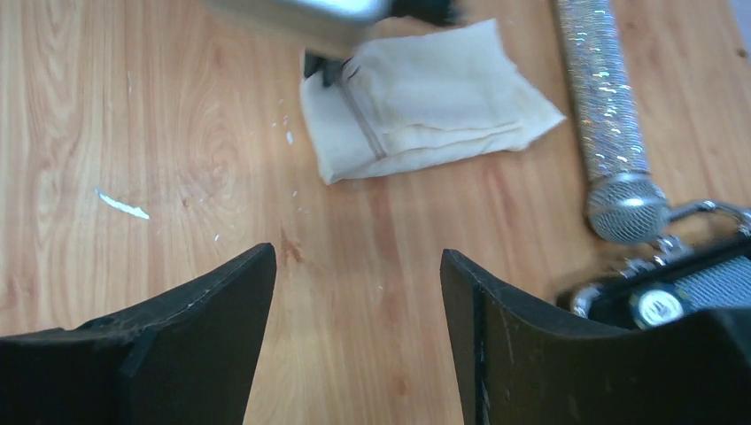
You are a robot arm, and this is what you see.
Operator: With x increasing rightward, is the step dx from the glittery microphone to the image centre positive? Format: JSON
Robot: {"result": "no"}
Operator: Would moving the gripper left in the camera's view bring it closer to the glittery microphone? Format: JSON
Robot: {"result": "no"}
